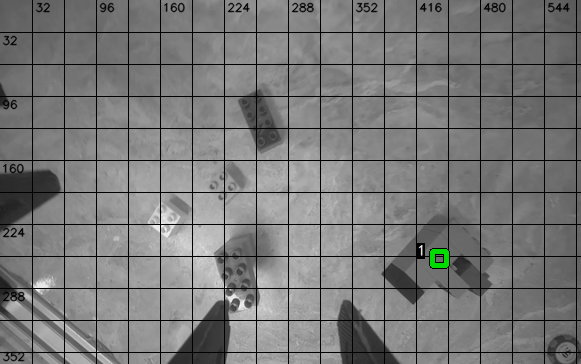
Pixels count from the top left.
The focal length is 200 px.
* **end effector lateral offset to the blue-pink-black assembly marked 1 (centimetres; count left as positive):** -17.8
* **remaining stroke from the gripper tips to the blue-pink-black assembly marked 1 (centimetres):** 11.5
